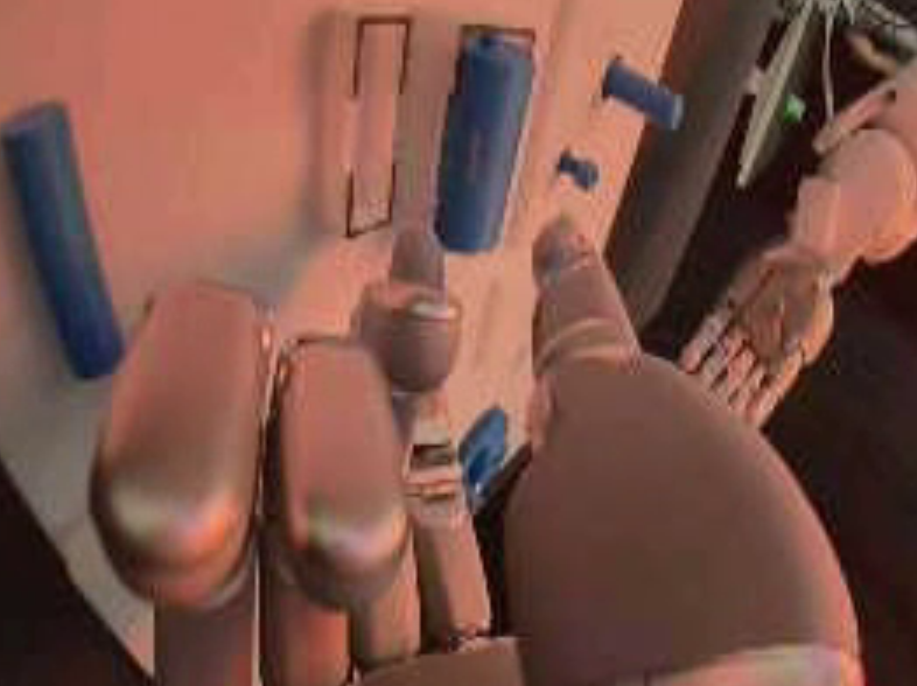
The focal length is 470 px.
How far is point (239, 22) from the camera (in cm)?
9.5
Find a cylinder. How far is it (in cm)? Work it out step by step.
Location: (481, 134)
Edges: (446, 136), (519, 149)
Size in pixels = sqrt((519 - 446)^2 + (149 - 136)^2) = 74 px
Physical size: about 2.5 cm
Depth = focal length * physical size / size in pixels = 470 * 2.5 / 74 = 15.9 cm
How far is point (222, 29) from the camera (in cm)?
9.2
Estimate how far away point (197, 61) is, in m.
0.09
